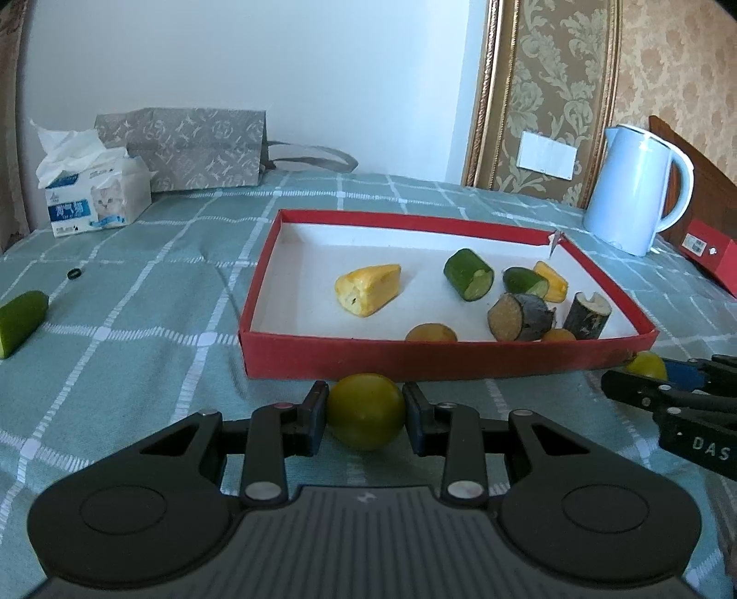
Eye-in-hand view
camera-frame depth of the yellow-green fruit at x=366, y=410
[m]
0.125
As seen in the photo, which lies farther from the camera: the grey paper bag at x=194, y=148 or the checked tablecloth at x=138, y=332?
grey paper bag
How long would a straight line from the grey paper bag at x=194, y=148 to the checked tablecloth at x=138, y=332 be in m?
0.347
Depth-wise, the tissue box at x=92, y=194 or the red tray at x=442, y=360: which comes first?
red tray
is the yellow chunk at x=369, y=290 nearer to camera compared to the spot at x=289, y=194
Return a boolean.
true
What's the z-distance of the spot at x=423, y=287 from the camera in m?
0.280
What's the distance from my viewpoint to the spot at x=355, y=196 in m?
0.476
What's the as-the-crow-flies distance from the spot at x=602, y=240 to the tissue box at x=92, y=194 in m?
0.784
